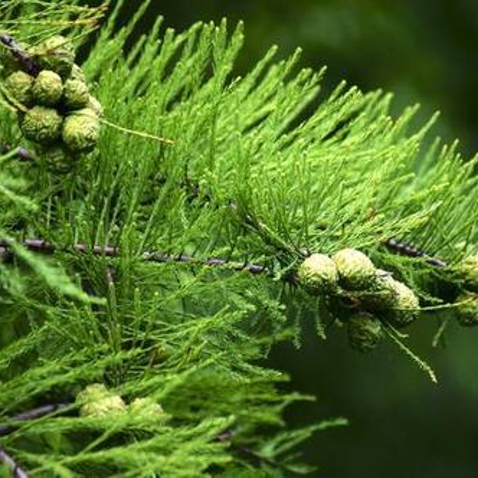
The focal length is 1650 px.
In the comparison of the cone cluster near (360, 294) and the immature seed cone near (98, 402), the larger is the cone cluster.
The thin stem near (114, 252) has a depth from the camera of 89.4cm.
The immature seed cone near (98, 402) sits 83.1cm from the camera.
